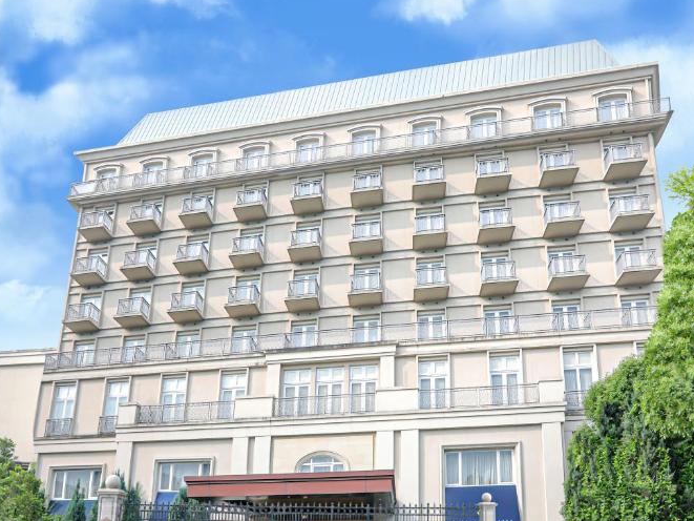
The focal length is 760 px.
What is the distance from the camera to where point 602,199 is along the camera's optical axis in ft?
119

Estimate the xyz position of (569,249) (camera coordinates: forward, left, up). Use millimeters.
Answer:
(35733, -10579, 525)

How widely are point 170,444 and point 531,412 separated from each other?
49.7 ft

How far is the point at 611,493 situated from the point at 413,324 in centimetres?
1724

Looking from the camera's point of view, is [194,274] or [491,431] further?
[194,274]

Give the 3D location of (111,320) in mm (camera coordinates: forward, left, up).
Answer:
(41031, 12512, -3229)

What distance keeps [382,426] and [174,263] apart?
54.7 feet

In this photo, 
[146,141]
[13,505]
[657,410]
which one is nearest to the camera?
[657,410]

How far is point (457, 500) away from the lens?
1085 inches

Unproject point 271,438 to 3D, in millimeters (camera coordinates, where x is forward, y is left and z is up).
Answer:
(30612, 3035, -7171)

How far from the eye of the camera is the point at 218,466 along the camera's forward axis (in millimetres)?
31080

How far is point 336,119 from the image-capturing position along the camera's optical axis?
139 feet

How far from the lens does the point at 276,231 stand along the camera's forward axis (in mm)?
40714

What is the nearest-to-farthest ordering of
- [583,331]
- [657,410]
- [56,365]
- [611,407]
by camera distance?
1. [657,410]
2. [611,407]
3. [583,331]
4. [56,365]

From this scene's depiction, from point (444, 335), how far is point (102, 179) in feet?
74.9

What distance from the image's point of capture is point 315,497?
27.0 meters

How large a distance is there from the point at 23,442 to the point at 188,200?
15158mm

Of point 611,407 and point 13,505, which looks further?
point 13,505

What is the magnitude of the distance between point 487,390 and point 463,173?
13.5 m

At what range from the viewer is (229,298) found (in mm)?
39033

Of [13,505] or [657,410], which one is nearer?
[657,410]

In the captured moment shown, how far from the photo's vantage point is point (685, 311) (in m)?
15.7

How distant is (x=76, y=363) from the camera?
3855cm
